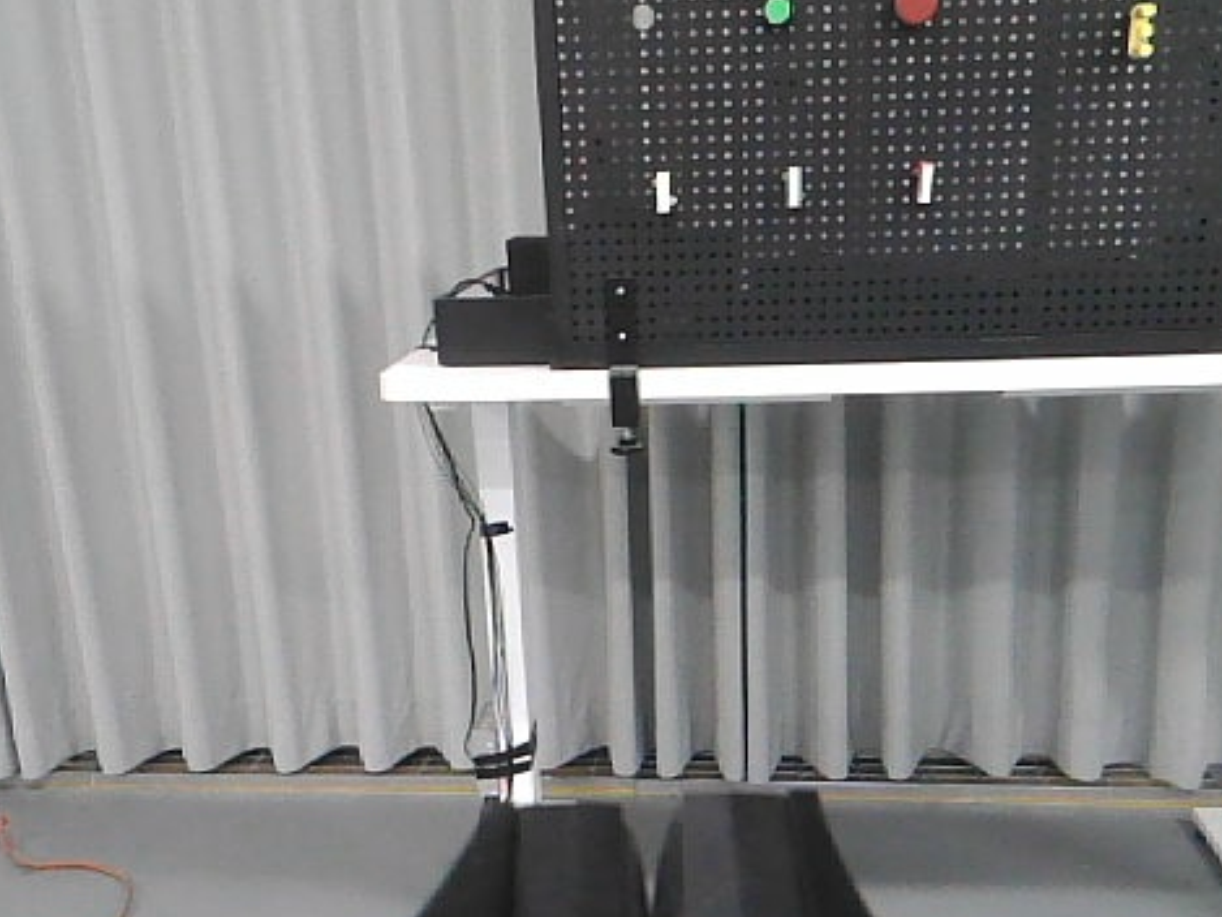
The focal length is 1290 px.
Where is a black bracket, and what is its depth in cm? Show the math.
Pixel: (621, 290)
Edges: (617, 279), (628, 453)
Apparent span = √((628 - 617)² + (453 - 279)²) = 174 px
Real span ≈ 17.5 cm
Depth = focal length · real span / apparent span = 1290 · 17.5 / 174 = 129.7 cm
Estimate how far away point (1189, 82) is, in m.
1.216
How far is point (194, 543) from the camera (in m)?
2.207
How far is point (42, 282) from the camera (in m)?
2.063
